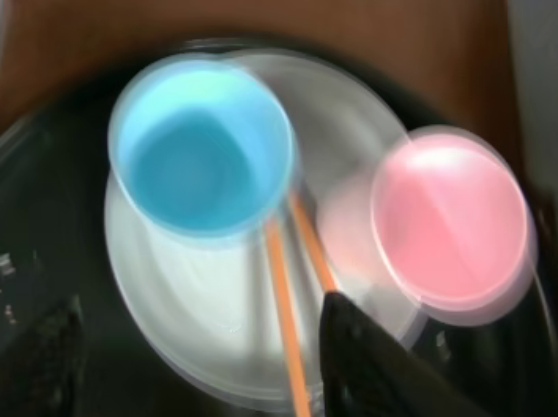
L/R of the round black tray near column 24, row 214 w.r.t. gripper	Left.
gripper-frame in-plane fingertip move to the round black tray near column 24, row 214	4 inches left, 3 inches down.
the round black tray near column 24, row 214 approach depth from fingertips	6 inches.
